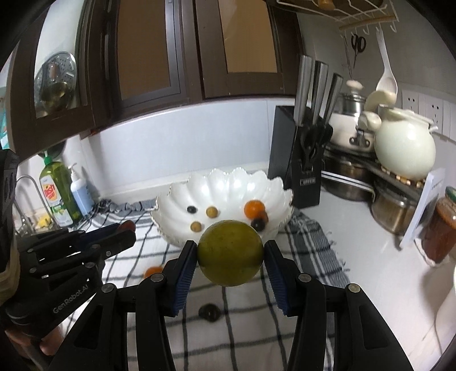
Operator: In a camera coordinate system whose z axis points into the scene, would the big yellow-green fruit seen at (230, 246) sit at a higher z than the black knife block seen at (287, 153)?
Robot: No
Operator: Moving straight from the camera at a steady speed, which of the black knife block seen at (287, 153) or the big yellow-green fruit seen at (230, 246) would be reached sooner?
Robot: The big yellow-green fruit
